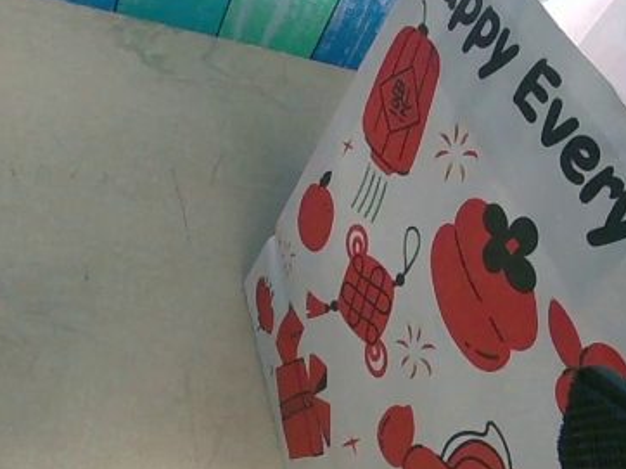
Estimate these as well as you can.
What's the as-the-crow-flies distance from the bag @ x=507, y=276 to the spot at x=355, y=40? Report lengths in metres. 0.459 metres
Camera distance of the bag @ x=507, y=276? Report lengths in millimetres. 225 millimetres
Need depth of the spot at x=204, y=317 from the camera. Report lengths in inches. 16.0 inches
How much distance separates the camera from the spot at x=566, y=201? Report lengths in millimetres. 203 millimetres
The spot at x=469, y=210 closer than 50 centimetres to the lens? yes
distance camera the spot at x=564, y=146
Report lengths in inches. 7.9 inches
